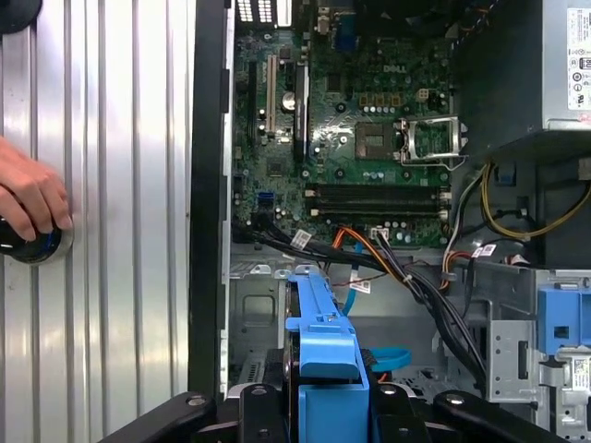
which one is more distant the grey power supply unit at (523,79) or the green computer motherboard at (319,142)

The green computer motherboard is further.

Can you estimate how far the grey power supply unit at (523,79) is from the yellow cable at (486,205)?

Just about 5.2 inches.

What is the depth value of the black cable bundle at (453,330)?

Approximately 12.3 inches.

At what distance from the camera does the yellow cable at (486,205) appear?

15.2 inches.

